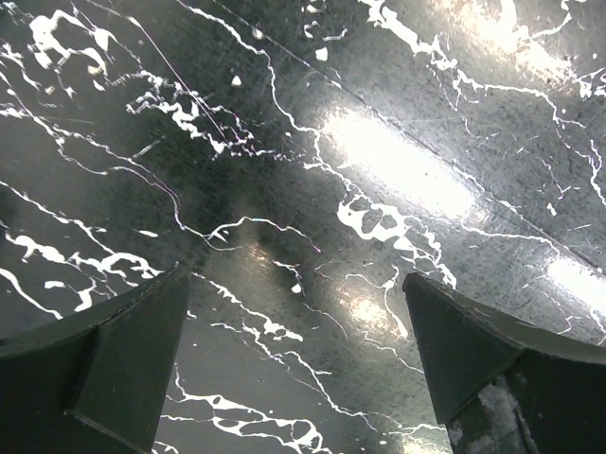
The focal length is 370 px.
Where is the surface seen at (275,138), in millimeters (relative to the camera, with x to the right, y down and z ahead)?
(-17, -52, 210)

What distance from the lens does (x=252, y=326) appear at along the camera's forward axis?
0.776ft

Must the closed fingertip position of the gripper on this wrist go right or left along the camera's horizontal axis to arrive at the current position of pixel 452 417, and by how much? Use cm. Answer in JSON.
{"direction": "right", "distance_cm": 4.5}

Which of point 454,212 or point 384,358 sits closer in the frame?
point 454,212

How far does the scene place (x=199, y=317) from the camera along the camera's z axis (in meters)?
0.234

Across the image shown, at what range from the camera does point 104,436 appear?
0.279ft

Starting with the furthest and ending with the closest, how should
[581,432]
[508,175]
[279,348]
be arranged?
1. [279,348]
2. [508,175]
3. [581,432]

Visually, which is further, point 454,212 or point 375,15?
point 454,212

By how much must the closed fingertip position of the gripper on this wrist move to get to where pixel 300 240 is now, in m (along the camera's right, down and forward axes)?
(0.000, -0.013, 0.075)

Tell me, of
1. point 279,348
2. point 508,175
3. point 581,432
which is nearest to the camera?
point 581,432

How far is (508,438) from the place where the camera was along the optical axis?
79 mm

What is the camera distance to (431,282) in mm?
128

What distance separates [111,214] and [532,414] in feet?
0.724

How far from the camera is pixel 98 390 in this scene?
81mm

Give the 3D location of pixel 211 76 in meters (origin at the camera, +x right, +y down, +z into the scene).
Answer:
(-0.051, -0.085, 0.201)

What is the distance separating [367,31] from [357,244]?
0.119m

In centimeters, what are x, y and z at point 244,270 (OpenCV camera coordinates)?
(-3.7, 2.5, 22.8)

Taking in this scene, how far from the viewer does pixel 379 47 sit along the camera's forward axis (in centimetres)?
20.0

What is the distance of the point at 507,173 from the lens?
218 mm

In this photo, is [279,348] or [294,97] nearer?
[294,97]

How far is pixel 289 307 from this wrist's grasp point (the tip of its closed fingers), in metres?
0.090

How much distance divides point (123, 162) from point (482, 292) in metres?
0.234

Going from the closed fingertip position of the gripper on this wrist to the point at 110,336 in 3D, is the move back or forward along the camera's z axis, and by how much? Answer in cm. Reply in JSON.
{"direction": "back", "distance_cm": 6.4}

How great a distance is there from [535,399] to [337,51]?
0.609ft

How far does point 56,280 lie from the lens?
226 millimetres

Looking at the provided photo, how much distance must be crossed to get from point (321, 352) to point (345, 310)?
33mm

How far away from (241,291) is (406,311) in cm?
10.6
